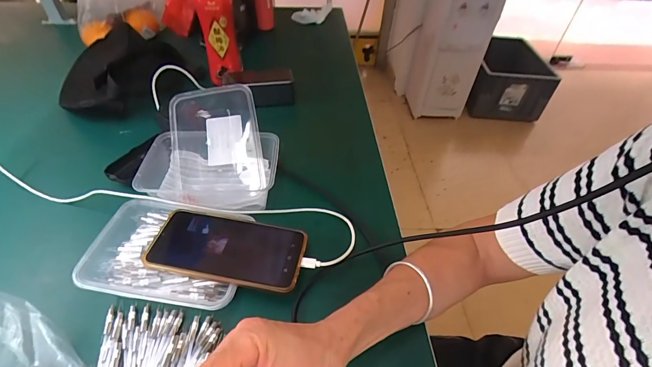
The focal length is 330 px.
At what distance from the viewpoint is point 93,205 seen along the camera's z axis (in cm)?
46.0

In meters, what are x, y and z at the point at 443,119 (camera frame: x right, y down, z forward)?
(0.737, -0.403, 2.058)

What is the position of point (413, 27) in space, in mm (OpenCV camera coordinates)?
(500, -887, 1868)

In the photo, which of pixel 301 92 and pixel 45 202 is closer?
pixel 45 202

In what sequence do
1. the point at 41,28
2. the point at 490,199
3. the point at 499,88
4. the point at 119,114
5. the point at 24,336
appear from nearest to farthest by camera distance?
the point at 24,336 → the point at 119,114 → the point at 41,28 → the point at 490,199 → the point at 499,88

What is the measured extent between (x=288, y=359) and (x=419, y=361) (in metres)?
0.190

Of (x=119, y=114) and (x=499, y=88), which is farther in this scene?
(x=499, y=88)

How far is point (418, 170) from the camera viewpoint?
164.7 cm

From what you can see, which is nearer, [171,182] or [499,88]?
[171,182]

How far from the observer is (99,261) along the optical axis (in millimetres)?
368

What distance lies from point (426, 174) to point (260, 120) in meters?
1.159

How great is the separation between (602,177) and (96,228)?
1.830ft

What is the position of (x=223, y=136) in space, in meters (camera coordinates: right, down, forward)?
(-0.147, -0.067, 0.470)

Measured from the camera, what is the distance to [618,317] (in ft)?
0.761

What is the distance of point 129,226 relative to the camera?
16.14 inches

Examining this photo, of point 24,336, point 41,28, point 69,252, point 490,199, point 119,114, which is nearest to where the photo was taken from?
point 24,336

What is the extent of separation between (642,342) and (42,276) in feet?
1.883

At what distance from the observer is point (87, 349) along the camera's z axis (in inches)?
14.25

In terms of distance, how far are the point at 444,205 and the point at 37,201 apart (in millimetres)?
1389

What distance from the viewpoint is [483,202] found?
153.4 centimetres

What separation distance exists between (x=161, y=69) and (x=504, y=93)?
6.105ft

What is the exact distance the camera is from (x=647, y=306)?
0.217 metres

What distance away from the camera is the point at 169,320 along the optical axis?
340mm
